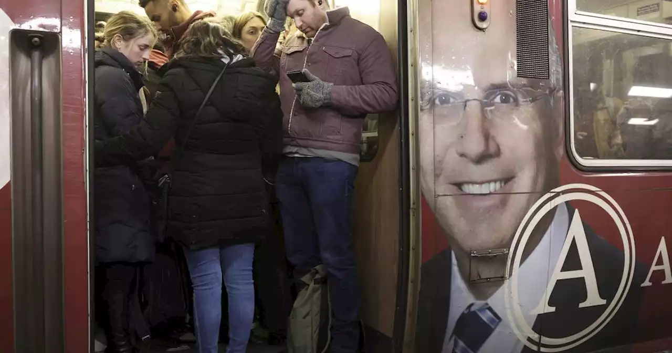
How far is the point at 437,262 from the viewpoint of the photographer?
90.8 inches

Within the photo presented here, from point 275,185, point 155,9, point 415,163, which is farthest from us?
point 155,9

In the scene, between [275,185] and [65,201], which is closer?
[65,201]

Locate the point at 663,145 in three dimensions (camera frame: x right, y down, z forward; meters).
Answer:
(1.72, -0.16, 2.86)

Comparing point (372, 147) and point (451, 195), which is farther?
point (372, 147)

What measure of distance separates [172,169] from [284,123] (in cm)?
56

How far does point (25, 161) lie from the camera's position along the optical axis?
1.67m

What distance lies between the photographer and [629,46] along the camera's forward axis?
9.04 feet

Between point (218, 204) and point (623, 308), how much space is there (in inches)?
79.9

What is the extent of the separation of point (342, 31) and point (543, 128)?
1017 mm

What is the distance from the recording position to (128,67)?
98.1 inches

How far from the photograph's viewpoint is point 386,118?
255 centimetres

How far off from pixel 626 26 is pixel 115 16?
2.51m

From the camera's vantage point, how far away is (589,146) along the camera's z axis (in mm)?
2609

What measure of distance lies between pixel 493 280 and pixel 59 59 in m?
1.89

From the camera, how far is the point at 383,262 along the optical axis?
2.59 metres

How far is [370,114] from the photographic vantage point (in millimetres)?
2578

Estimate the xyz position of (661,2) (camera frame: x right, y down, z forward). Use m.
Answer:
(1.69, -0.90, 2.83)

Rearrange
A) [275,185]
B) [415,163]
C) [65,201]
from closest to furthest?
[65,201] → [415,163] → [275,185]

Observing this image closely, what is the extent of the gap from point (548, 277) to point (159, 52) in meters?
2.41

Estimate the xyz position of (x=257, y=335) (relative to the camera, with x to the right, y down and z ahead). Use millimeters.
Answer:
(-446, 905, 3090)

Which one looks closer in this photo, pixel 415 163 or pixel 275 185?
pixel 415 163

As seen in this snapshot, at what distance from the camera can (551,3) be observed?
2.51m
